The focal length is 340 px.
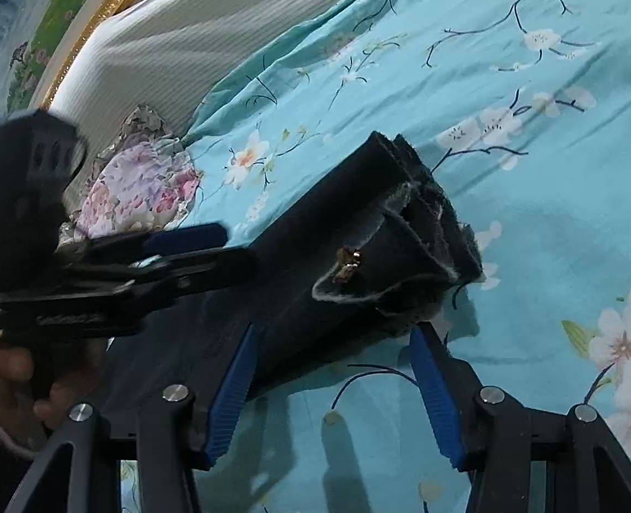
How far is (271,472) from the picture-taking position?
14.4cm

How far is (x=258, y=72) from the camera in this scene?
55.5 cm

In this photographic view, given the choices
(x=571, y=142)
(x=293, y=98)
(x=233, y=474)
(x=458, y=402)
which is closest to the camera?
(x=458, y=402)

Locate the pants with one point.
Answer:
(364, 237)

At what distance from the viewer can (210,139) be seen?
0.58 metres

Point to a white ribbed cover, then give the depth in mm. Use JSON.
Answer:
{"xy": [227, 6], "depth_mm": 483}

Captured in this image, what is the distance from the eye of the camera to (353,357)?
152 mm

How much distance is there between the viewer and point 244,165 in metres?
0.48

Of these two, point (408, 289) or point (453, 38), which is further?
point (453, 38)

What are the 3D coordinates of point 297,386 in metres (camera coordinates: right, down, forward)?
(-0.010, 0.067, 0.166)

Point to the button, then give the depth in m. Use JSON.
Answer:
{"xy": [347, 264], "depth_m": 0.124}

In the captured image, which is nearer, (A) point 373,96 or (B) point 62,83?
(A) point 373,96

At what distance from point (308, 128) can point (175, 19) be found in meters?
0.42

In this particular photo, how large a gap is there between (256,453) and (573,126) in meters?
0.23

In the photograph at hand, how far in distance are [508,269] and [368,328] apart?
6.8 cm

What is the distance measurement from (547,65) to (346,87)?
0.23 meters

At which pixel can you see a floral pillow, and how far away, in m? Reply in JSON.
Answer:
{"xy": [139, 176], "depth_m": 0.580}

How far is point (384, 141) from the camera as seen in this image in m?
0.17

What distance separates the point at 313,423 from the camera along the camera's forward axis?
14.6 cm

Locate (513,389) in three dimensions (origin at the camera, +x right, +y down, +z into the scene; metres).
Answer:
(0.066, 0.046, 0.094)

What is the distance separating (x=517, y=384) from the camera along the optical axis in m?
0.09
